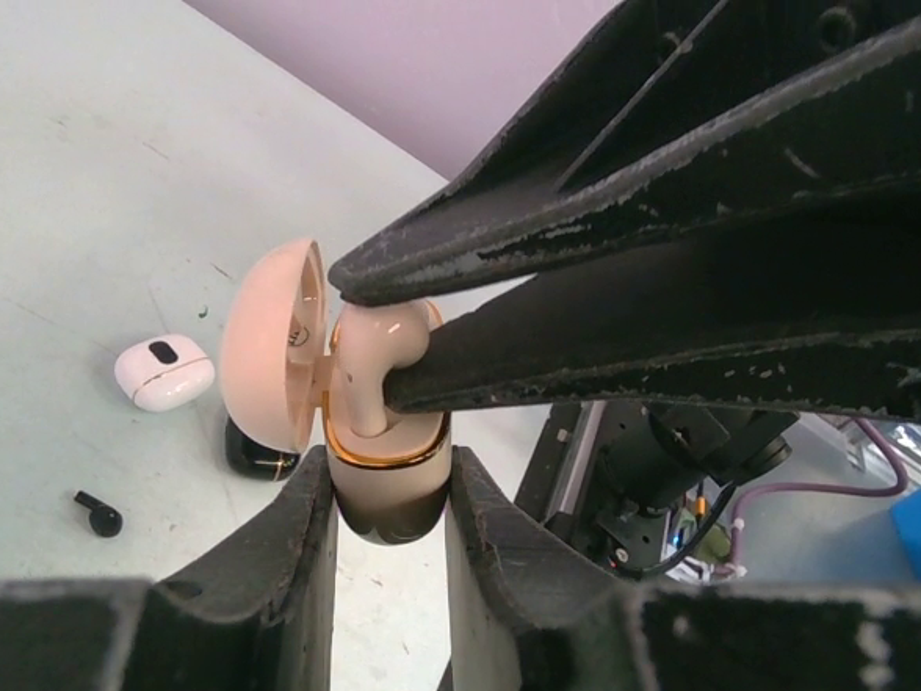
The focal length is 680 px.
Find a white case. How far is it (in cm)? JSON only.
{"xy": [163, 373], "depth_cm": 38.8}
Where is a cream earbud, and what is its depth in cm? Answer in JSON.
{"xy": [379, 364], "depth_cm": 10.8}
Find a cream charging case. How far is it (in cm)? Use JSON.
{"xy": [386, 499], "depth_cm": 11.3}
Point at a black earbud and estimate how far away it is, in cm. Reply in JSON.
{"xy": [99, 513], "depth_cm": 33.6}
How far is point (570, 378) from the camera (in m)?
0.10
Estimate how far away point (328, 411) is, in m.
0.12
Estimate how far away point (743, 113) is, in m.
0.08
